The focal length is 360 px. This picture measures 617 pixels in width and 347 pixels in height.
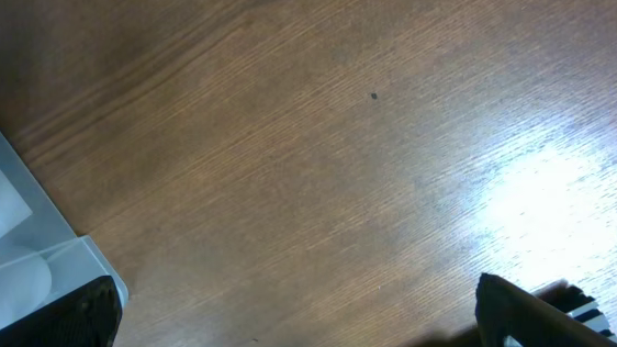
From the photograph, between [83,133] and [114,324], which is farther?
[83,133]

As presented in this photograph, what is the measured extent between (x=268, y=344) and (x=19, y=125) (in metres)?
0.29

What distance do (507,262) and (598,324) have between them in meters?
0.08

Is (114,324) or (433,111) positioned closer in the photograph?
(114,324)

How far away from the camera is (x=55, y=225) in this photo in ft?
0.98

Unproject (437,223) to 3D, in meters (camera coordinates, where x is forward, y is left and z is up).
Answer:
(0.298, -0.105, -0.041)

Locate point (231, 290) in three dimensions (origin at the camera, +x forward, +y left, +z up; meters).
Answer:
(0.311, 0.068, -0.102)

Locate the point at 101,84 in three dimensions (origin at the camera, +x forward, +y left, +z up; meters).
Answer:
(0.283, 0.171, 0.074)

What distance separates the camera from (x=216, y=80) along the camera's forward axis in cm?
28.2

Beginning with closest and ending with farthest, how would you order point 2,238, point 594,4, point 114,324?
point 114,324 < point 594,4 < point 2,238

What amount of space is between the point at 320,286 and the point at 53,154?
256mm

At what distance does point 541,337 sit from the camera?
0.07m

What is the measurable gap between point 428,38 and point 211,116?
0.592ft

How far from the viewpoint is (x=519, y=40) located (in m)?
0.27

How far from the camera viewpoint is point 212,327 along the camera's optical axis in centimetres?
31.7

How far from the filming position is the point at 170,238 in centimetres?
30.4

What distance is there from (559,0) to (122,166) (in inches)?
14.38

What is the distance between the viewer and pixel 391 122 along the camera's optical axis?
0.28m

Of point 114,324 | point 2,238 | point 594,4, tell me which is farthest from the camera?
point 2,238

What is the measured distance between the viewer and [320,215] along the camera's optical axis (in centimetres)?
29.8

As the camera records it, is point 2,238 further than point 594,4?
Yes

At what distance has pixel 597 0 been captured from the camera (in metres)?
0.27

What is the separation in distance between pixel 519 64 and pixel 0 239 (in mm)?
458
